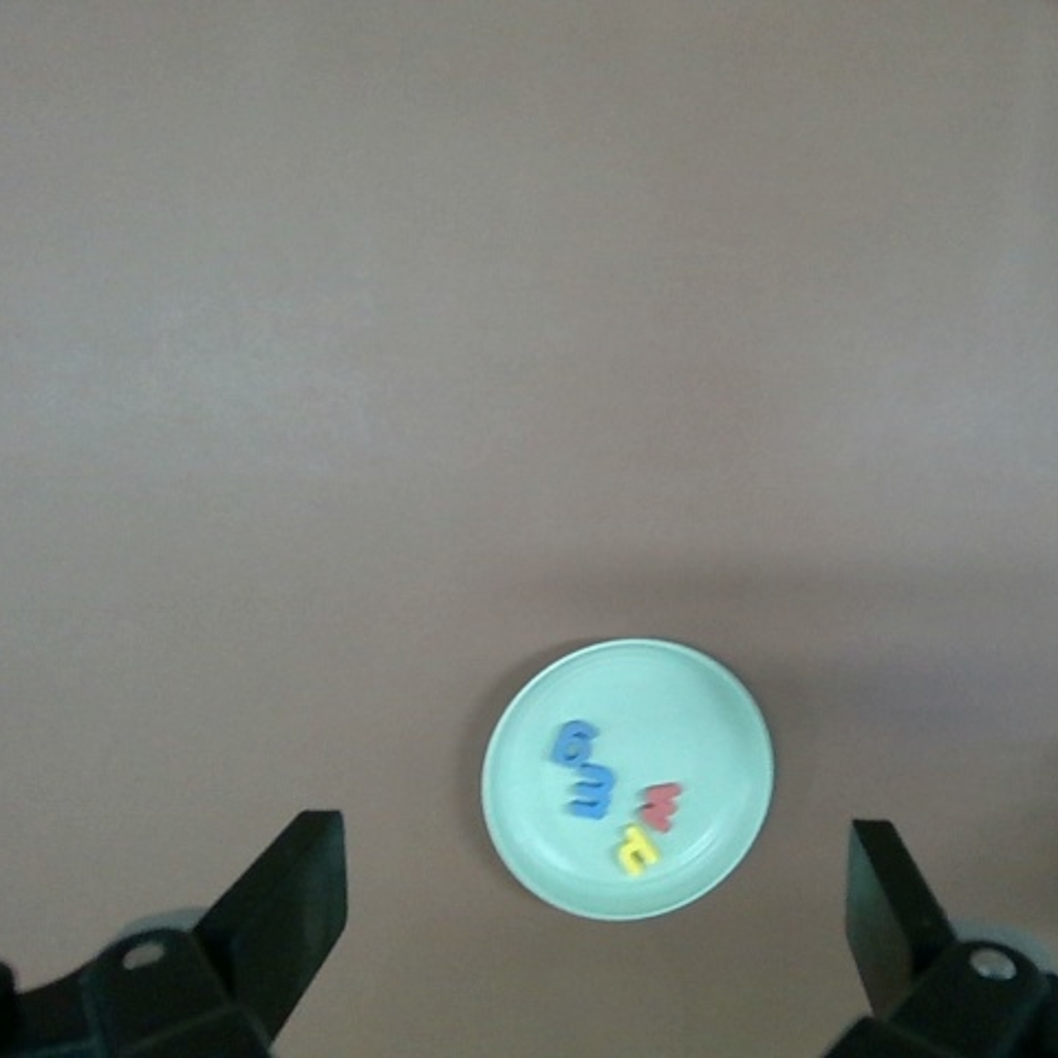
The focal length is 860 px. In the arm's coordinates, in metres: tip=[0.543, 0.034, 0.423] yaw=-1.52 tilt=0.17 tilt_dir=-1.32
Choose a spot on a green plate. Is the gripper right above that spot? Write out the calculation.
Green plate: at (629, 717)
Going straight down, the gripper lands at: (533, 598)
Offset right in the picture ≈ 0.064 m
Offset up in the picture ≈ -0.087 m
Picture right, in the arm's axes = (cos(yaw), sin(yaw)) = (cos(-1.52), sin(-1.52)) = (0.051, -0.999)
Picture up, in the arm's axes = (-sin(yaw), cos(yaw)) = (0.999, 0.051)
Move = offset right × picture right + offset up × picture up = 0.064 × (0.051, -0.999) + (-0.087) × (0.999, 0.051) = (-0.084, -0.068) m
New position = tip + move = (0.543, 0.034) + (-0.084, -0.068) = (0.459, -0.034) m
Length of the move = √((-0.084)² + (-0.068)²) = 0.108 m
Lined up (within 0.02 m)? 0.108 ≥ 0.02, so no
